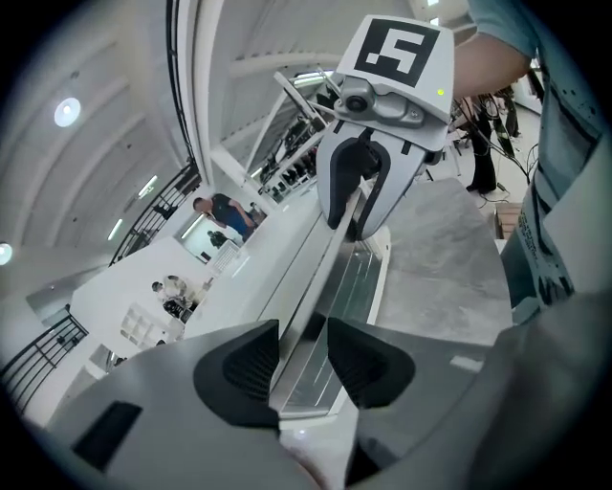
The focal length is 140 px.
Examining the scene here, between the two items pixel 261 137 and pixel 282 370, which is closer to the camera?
pixel 282 370

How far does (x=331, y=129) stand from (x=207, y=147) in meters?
2.898

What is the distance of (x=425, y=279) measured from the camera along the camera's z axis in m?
0.255

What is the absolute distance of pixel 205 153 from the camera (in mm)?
2135

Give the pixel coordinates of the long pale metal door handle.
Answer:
(315, 287)

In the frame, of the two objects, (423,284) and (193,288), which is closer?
(423,284)

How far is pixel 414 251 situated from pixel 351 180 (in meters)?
0.291

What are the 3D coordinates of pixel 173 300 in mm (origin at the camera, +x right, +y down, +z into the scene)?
(-2311, 955, 1943)

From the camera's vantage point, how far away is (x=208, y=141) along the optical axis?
1705 millimetres

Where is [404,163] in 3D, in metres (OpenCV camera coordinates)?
(0.082, -0.068, 0.094)

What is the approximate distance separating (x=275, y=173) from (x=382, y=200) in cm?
190.1

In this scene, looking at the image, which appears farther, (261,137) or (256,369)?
(261,137)

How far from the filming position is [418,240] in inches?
12.69

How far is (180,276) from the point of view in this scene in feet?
8.254

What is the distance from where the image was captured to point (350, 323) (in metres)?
0.081

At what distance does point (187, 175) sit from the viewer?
3.663 metres

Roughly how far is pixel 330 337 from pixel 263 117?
426.7cm

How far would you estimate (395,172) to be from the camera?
0.102 metres
